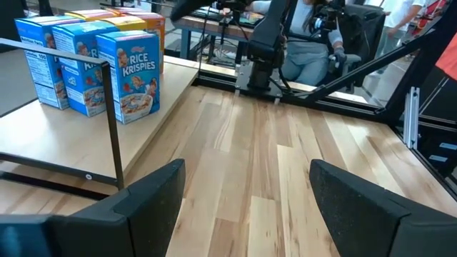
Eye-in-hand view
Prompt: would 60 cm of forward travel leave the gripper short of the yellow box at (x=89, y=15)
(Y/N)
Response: N

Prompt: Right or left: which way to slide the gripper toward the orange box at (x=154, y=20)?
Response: left

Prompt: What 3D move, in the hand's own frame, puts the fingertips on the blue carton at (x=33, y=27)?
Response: 25.8 cm to the left; 7.9 cm up; 21.8 cm forward

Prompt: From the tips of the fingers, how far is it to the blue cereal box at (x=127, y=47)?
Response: approximately 27.6 cm

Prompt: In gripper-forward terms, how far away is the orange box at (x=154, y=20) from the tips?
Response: approximately 38.8 cm

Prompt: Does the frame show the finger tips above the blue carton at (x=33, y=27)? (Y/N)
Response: N

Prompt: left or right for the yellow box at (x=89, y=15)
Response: left

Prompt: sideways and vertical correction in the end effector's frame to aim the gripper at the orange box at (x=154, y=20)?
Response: 15.6 cm to the left; 10.4 cm up

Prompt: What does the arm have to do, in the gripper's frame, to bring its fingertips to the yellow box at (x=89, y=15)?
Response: 23.5 cm to the left; 10.4 cm up; 30.8 cm forward

